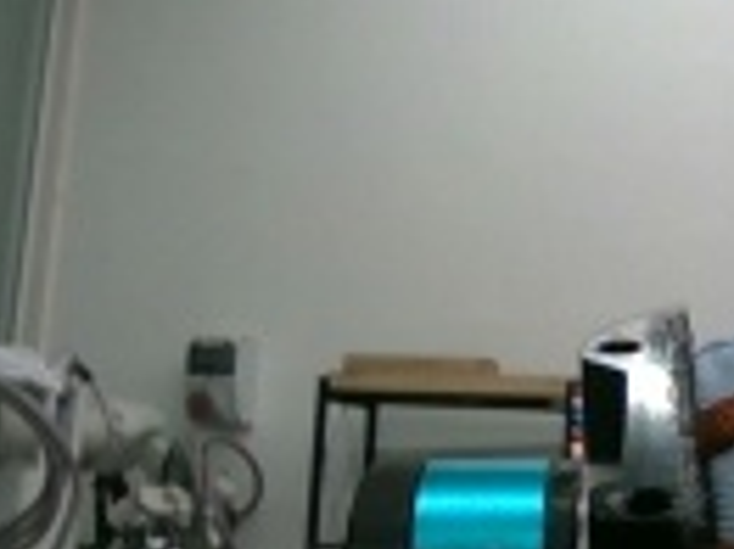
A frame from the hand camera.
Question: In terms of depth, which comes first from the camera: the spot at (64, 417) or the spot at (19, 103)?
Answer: spot at (64, 417)

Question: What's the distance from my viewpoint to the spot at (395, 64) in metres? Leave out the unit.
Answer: 3.75

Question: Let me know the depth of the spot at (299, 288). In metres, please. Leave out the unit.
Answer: 3.70

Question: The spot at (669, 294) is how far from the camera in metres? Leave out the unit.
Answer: 3.28

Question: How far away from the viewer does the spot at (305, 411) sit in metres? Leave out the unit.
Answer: 3.61

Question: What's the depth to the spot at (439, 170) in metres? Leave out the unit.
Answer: 3.61

